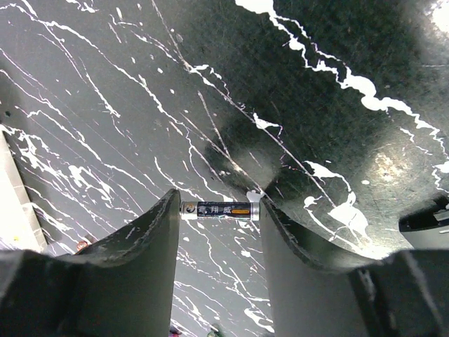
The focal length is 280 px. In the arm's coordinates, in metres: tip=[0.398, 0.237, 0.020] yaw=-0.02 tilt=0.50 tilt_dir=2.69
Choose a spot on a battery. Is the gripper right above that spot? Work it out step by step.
Battery: pixel (192, 210)
Where the gripper would land: (223, 207)
Error right in the image ≈ -0.015 m
Error up in the image ≈ -0.001 m
Image right, in the arm's axes = (cos(yaw), sin(yaw)) = (cos(-0.02), sin(-0.02)) = (1.000, -0.020)
Image up, in the arm's axes = (-sin(yaw), cos(yaw)) = (0.020, 1.000)
Move = error right × image right + error up × image up = -0.015 × (1.000, -0.020) + (-0.001) × (0.020, 1.000) = (-0.015, -0.001) m
New position = tip + move = (0.398, 0.237) + (-0.015, -0.001) = (0.383, 0.236) m
Distance to move = √((-0.015)² + (-0.001)²) = 0.015 m
Lined up (within 0.02 m)? 0.015 < 0.02, so yes
